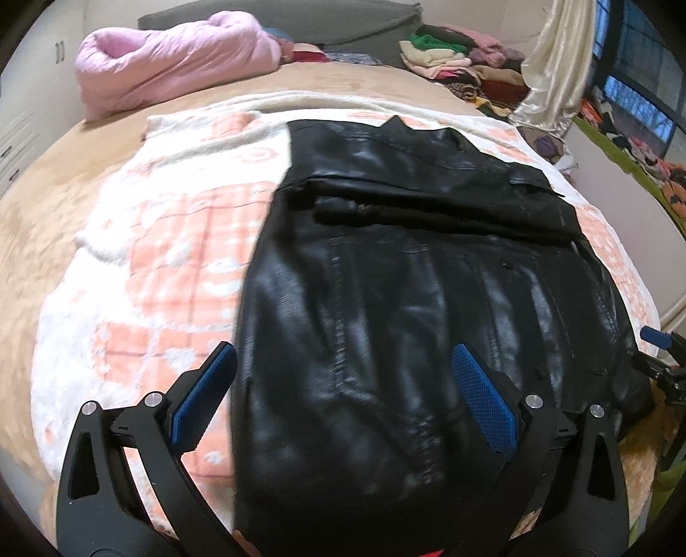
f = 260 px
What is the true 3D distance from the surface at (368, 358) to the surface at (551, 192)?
36.8 centimetres
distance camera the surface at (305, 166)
24.6 centimetres
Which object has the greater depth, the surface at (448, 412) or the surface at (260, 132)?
The surface at (260, 132)
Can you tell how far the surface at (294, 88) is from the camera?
65.4 centimetres
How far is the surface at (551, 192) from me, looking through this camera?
28.8 centimetres
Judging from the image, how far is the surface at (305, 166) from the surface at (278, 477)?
25.6 centimetres
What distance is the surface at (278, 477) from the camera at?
10.3 centimetres
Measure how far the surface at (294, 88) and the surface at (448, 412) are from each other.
85.8 centimetres
